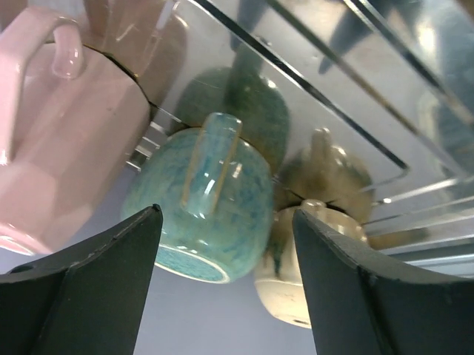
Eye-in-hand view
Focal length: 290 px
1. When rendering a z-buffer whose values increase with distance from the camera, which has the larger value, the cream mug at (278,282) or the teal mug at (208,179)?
The cream mug.
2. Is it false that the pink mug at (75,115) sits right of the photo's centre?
Yes.
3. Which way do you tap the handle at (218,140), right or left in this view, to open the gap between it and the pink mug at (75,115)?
Right.
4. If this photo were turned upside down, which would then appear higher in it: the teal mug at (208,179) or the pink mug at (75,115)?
The teal mug.
